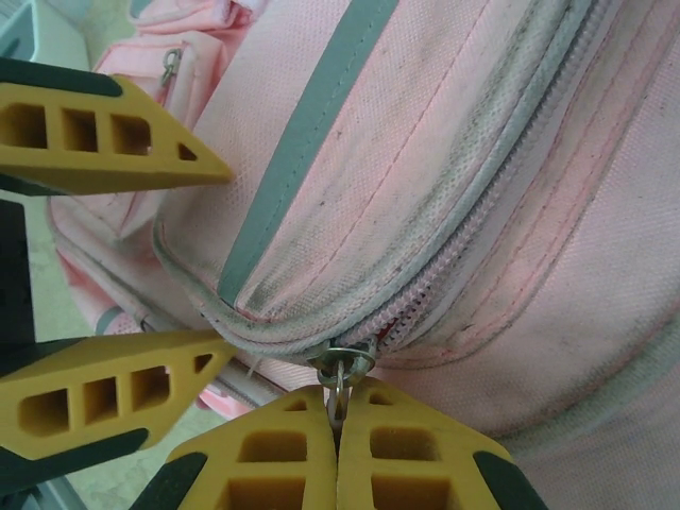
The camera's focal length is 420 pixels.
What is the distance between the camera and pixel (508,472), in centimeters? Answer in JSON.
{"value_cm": 5.8}

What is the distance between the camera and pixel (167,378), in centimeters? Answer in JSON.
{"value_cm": 12.3}

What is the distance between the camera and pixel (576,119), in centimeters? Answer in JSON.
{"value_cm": 9.2}

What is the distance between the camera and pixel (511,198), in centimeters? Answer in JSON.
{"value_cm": 8.9}

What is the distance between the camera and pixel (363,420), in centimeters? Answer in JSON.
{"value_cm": 7.3}

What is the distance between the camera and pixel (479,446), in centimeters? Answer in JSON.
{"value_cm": 6.5}

